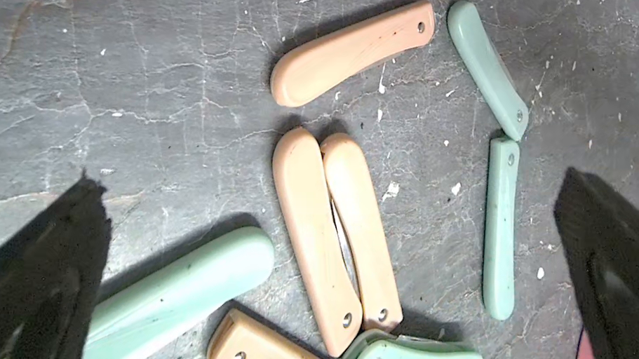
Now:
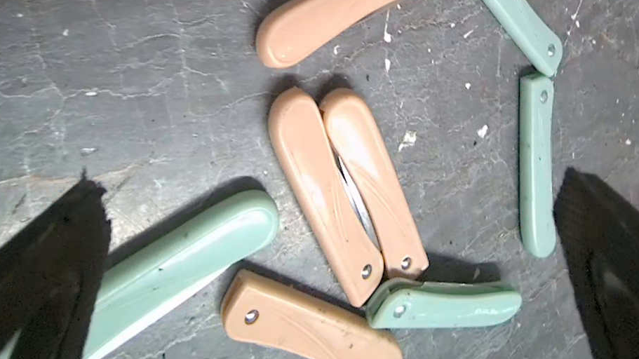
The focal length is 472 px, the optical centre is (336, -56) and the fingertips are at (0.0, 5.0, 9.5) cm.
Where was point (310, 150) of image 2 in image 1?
[308, 191]
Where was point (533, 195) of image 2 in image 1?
[496, 257]
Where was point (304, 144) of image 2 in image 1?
[304, 183]
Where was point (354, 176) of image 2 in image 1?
[344, 221]
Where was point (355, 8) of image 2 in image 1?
[360, 58]
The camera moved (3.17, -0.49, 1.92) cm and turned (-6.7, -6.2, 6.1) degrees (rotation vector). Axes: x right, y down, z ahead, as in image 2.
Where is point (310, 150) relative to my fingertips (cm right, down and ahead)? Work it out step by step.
In image 1: (308, 191)
Lens distortion: small
Without the rotation = (308, 191) rotated by (6.7, 6.2, -6.1) degrees = (381, 124)
Parallax in x = 381 - 310 = 71 px
Pixels from centre = 381 - 336 = 45 px
Depth = (focal length × move right - pixels from centre × move ahead) / parallax = (472 × 3.17 - 45 × 1.92) / 71 = (1496.24 - 86.4) / 71 = 1409.84 / 71 = 19.9 cm
Right of the camera ≈ -1.1 cm
Down from the camera ≈ 8.2 cm
From the fingertips = (right, down, depth) - fingertips = (-1.1, 8.2, 19.9) - (0.0, 5.0, 9.5) = (-1.1, 3.2, 10.4) cm
Between the fingers? no
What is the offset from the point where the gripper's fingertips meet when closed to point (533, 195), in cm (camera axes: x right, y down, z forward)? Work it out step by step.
In image 1: (496, 257)
Lens distortion: small
Without the rotation = (496, 257) rotated by (6.7, 6.2, -6.1) degrees = (572, 175)
Parallax in x = 572 - 533 = 39 px
Pixels from centre = 572 - 336 = 236 px
Depth = (focal length × move right - pixels from centre × move ahead) / parallax = (472 × 3.17 - 236 × 1.92) / 39 = (1496.24 - 453.12) / 39 = 1043.12 / 39 = 26.7 cm
Right of the camera ≈ 11.2 cm
Down from the camera ≈ 13.4 cm
From the fingertips = (right, down, depth) - fingertips = (11.2, 13.4, 26.7) - (0.0, 5.0, 9.5) = (11.2, 8.4, 17.2) cm
Between the fingers? no
